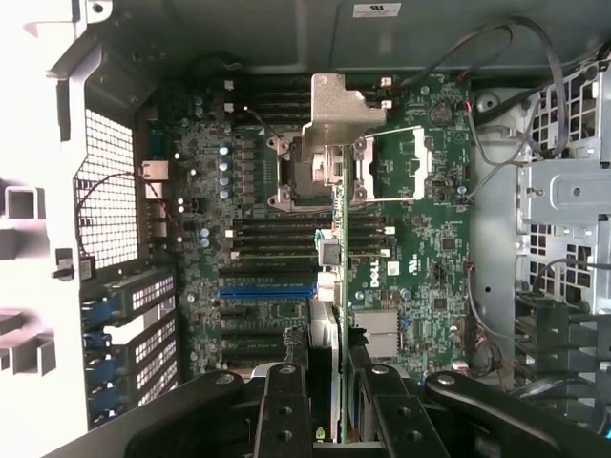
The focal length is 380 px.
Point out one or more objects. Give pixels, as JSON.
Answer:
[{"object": "gpu", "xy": [336, 287]}]

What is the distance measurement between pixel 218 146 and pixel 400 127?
0.575 ft

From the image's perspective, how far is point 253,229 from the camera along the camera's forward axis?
0.36 meters

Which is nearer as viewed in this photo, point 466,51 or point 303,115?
point 466,51

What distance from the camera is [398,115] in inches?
14.06

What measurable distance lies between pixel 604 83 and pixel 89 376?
419 mm

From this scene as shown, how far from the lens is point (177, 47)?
296 mm

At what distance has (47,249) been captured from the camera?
383 millimetres

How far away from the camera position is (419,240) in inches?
14.34

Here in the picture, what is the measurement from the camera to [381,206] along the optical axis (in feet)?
1.19

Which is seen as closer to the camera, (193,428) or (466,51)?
(193,428)

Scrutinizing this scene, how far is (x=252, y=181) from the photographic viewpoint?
1.179ft

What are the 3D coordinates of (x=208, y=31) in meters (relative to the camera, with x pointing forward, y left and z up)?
(0.275, 0.071, 0.150)

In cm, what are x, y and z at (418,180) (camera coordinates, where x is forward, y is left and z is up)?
(31.3, -9.5, 4.4)

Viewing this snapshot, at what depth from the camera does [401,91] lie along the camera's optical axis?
351mm

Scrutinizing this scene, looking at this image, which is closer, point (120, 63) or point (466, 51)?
point (120, 63)

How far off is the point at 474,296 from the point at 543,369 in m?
0.10

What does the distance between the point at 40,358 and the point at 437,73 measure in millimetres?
462
